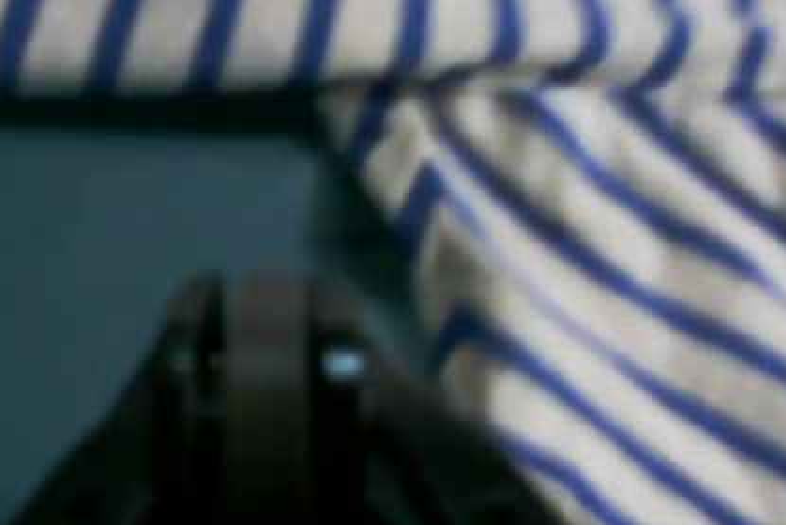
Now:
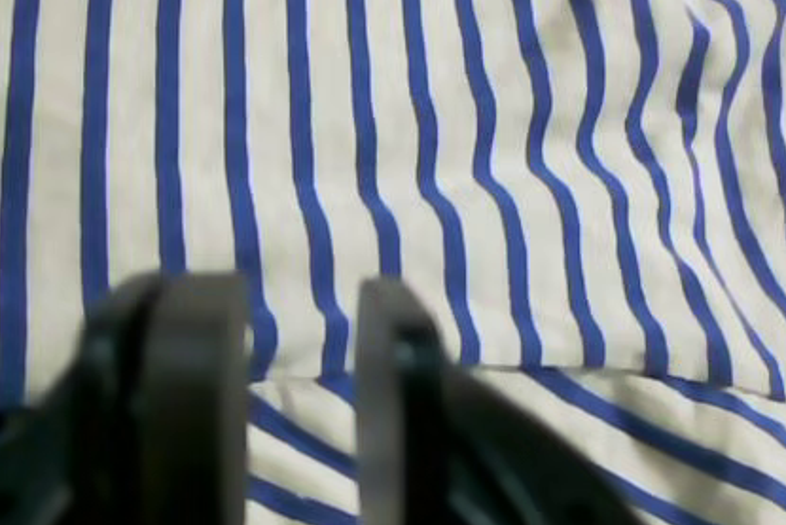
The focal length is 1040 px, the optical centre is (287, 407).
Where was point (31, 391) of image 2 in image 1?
[421, 66]
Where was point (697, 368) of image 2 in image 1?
out of view
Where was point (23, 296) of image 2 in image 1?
out of view
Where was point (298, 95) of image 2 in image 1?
out of view
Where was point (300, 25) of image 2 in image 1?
out of view
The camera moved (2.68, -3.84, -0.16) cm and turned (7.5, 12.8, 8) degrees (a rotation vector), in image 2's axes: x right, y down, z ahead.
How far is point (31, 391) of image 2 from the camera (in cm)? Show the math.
Same point in image 1: (421, 66)
Lens distortion: small
Corrected for the turn = (421, 66) rotated by (-7.5, -12.8, -8) degrees = (150, 213)
Shift in y = 213 - 391 = -178 px
Pixels from centre = 213 - 407 = -194 px
Depth = (focal length * move down - pixels from centre * move ahead) / shift = (1040 * (-3.84) - (-194) * (-0.16)) / (-178) = (-3993.6 - 31.04) / (-178) = -4024.64 / (-178) = 22.6 cm
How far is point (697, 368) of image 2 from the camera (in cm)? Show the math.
Same point in image 1: out of view, so can't triangulate
Depth ~ 28.2 cm
